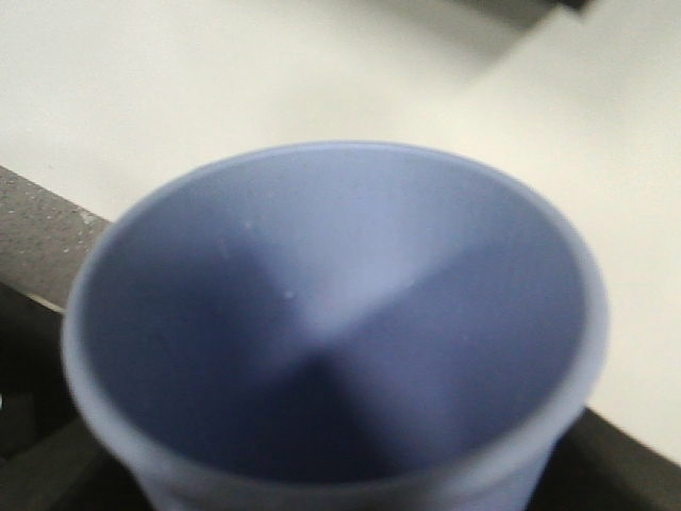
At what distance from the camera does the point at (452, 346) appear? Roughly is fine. ~5 inches
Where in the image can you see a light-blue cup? (341, 341)
